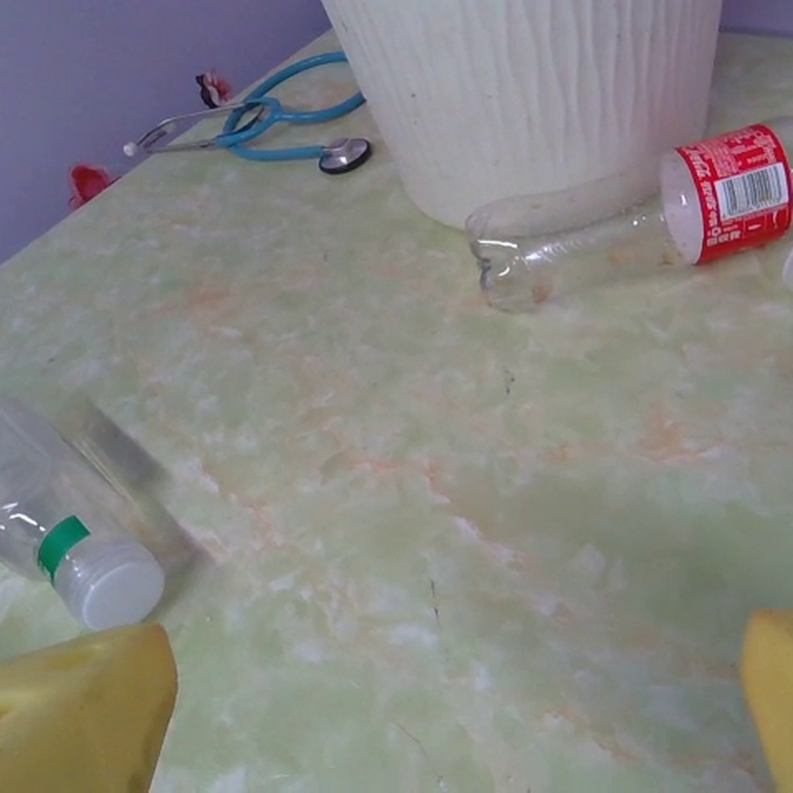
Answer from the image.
To reach the green-ringed bottle at 52,512, does the bin at 522,101 need to go left or right, judging by the image?
(1) right
(2) left
-> 2
In relation to the red-label bottle at 704,199, is the bin at 522,101 right or left in the image?
(1) right
(2) left
-> 2
In the picture, does the path from the green-ringed bottle at 52,512 to the red-label bottle at 704,199 go down or up?
(1) up
(2) down
-> 1
